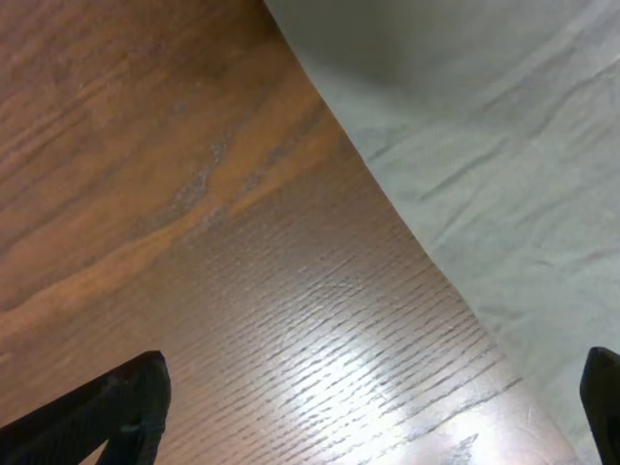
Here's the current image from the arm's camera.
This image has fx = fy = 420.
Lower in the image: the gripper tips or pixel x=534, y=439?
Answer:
Pixel x=534, y=439.
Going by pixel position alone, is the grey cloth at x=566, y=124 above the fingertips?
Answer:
Yep.
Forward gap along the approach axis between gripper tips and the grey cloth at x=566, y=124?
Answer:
About 12.3 cm.
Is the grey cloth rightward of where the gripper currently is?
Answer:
Yep.
